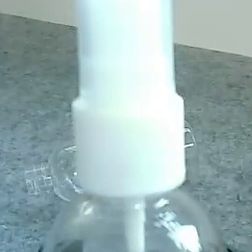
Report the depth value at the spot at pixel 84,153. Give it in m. The spot at pixel 84,153 sits about 0.083 m away.
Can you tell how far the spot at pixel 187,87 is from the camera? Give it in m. Depth: 0.407 m.
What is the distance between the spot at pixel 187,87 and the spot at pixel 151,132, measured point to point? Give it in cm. Looks like 33.5 cm.
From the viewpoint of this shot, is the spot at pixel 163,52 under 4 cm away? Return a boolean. False
